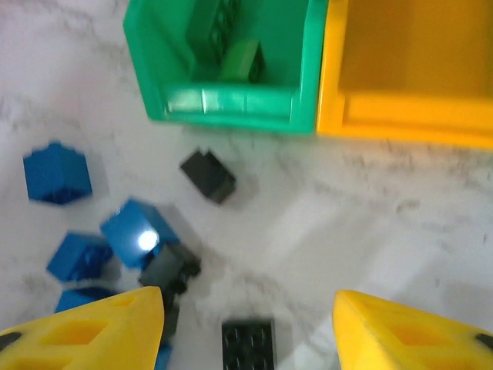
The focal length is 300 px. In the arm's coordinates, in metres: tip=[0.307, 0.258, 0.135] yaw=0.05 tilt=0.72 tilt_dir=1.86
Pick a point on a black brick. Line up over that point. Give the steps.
Black brick: pixel (248, 343)
Spot straight below the gripper: (285, 286)
Offset right in the image ≈ -0.022 m
Offset up in the image ≈ -0.033 m
Image right, in the arm's axes = (cos(yaw), sin(yaw)) = (cos(0.05), sin(0.05)) = (0.999, 0.050)
Image up, in the arm's axes = (-sin(yaw), cos(yaw)) = (-0.050, 0.999)
Move = offset right × image right + offset up × image up = -0.022 × (0.999, 0.050) + (-0.033) × (-0.050, 0.999) = (-0.020, -0.034) m
Goal = tip + move = (0.307, 0.258) + (-0.020, -0.034) = (0.287, 0.224) m
Length of the move = √((-0.020)² + (-0.034)²) = 0.039 m
Lined up before moving (within 0.02 m)? 0.039 ≥ 0.02, so no
